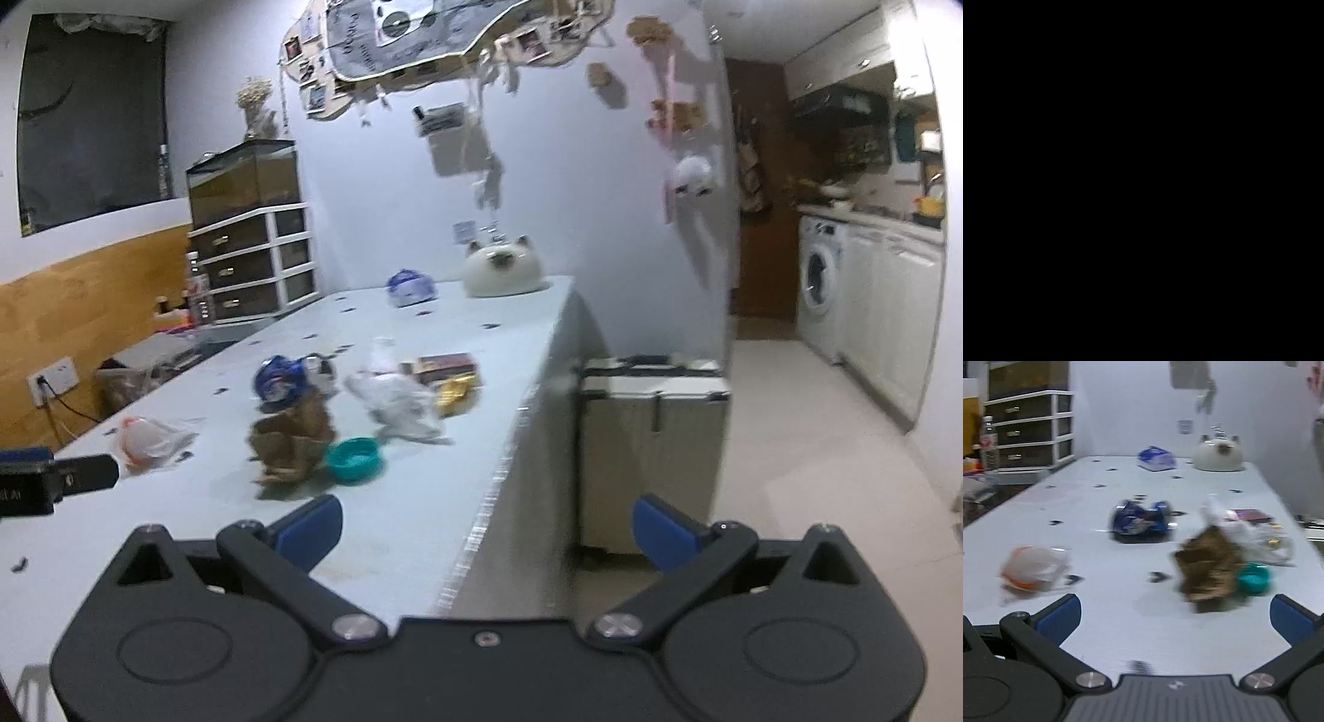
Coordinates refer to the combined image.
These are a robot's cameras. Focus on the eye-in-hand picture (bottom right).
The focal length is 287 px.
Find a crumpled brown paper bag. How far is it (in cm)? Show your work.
Pixel: (1208, 569)
Endpoints: (1180, 588), (1238, 546)
Size in pixels = √((1238 - 1180)² + (588 - 546)²) = 72 px
Actual size ≈ 9.1 cm
Distance from the camera = focal length · actual size / size in pixels = 287 · 9.1 / 72 = 36.3 cm
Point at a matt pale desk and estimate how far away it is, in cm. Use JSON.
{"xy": [1106, 588], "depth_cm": 35.3}
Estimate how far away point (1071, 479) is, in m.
0.835
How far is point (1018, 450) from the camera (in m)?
0.931
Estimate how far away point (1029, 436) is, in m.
0.913
